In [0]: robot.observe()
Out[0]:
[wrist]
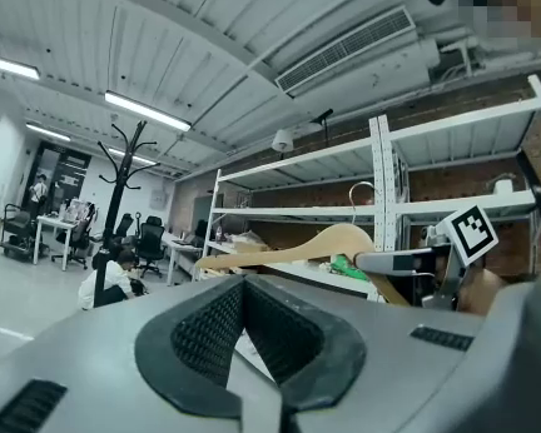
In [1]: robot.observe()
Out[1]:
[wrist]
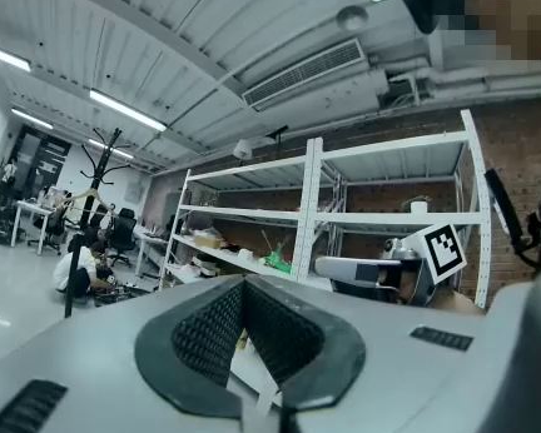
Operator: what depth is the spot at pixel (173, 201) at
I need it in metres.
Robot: 3.24
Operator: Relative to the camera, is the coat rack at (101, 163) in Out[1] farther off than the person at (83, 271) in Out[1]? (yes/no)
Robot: No.
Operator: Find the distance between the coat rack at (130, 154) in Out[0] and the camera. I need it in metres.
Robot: 0.82
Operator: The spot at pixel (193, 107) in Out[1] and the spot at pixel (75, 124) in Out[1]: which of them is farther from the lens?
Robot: spot at pixel (75, 124) in Out[1]
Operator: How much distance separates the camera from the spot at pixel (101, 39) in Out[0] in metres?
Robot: 0.95
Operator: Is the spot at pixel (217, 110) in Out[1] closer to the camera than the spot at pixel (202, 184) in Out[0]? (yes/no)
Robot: Yes.
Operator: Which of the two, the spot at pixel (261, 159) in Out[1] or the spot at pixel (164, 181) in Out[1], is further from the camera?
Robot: spot at pixel (164, 181) in Out[1]
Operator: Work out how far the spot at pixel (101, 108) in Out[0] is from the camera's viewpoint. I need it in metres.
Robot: 1.92
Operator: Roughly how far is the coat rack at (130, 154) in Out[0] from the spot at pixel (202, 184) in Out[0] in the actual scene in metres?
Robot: 3.62
